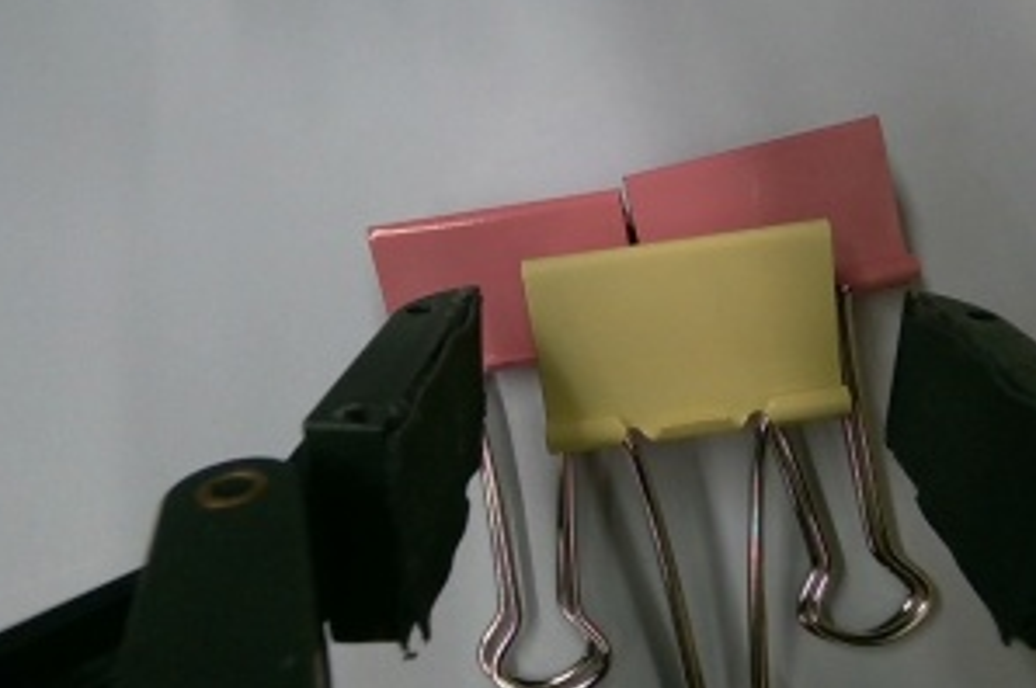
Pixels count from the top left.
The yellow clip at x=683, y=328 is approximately 26 millimeters in width.
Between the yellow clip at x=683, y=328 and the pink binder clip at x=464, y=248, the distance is 39 millimeters.
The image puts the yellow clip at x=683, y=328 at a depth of 100 millimeters.
